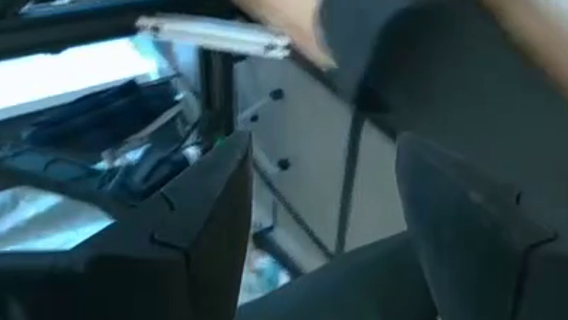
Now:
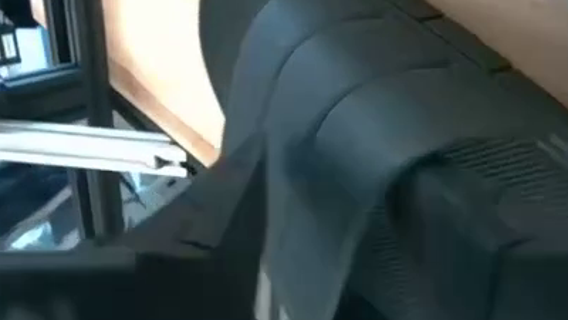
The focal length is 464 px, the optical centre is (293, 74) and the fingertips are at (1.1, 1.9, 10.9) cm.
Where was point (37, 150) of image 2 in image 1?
[194, 33]
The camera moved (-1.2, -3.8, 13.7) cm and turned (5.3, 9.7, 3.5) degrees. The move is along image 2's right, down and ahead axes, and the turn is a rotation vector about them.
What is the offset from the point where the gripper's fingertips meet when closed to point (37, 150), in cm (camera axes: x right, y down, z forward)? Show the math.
Match in image 1: (194, 33)
Lens distortion: small
With the camera's turn undone = (194, 33) rotated by (-5.3, -9.7, -3.5) degrees = (107, 84)
Disparity in x = 107 − 37 = 70 px
Pixels from centre = 107 − 293 = -186 px
Depth = (focal length × move right − pixels from centre × move ahead) / disparity = (464 × (-1.2) − (-186) × 13.7) / 70 = (-556.8 − (-2548.2)) / 70 = 1991.4 / 70 = 28.4 cm
Right of the camera = (x − centre x) × depth / focal length = (37 − 293) × 28.4 / 464 = -15.7 cm
Down from the camera = (y − centre y) × depth / focal length = (150 − 74) × 28.4 / 464 = 4.7 cm
From the fingertips = (right, down, depth) − fingertips = (-15.7, 4.7, 28.4) − (1.1, 1.9, 10.9) = (-16.8, 2.8, 17.5) cm
Would closing now pinch that exact spot? no
